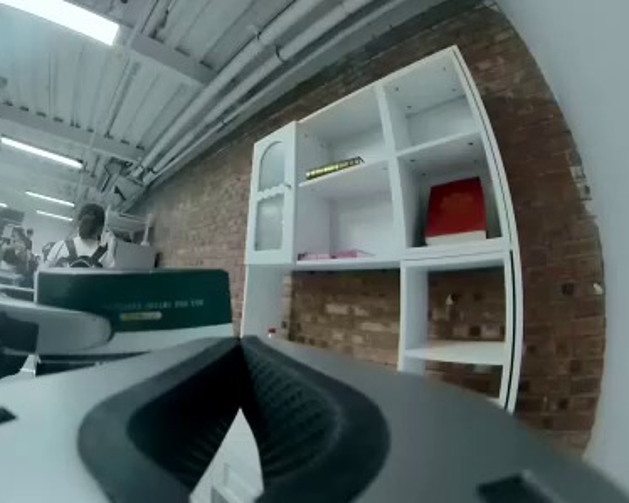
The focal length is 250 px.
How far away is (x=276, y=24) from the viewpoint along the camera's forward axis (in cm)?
106.7

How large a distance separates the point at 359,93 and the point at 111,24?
1.510 metres

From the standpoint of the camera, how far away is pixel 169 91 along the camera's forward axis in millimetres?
1837

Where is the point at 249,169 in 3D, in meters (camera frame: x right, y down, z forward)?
(-0.471, -0.623, 1.807)

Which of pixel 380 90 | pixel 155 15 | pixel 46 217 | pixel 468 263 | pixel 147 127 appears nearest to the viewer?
pixel 468 263

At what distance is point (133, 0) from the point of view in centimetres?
90.7

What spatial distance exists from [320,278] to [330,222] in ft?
0.922

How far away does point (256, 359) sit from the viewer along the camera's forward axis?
0.098 meters

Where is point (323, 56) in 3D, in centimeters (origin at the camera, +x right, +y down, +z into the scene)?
(13.4, -124.5, 140.1)

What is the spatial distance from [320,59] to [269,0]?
1.739 feet

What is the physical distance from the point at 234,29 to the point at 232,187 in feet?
4.050

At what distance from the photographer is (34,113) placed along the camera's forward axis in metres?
1.608

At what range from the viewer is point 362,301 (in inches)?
45.05

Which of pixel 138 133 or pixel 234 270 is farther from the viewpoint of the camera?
pixel 138 133

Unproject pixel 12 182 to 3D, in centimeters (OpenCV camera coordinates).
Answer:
(-497.5, -99.6, 221.2)

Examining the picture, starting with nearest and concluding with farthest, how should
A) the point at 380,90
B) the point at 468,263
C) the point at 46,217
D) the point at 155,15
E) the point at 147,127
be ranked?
the point at 468,263 < the point at 380,90 < the point at 155,15 < the point at 147,127 < the point at 46,217

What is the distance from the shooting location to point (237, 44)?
1.494m

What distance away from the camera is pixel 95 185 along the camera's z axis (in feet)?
10.982

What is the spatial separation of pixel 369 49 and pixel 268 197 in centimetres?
108.8

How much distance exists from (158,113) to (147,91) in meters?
0.346

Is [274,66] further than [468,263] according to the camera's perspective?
Yes

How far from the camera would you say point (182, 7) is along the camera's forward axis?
109.4 centimetres
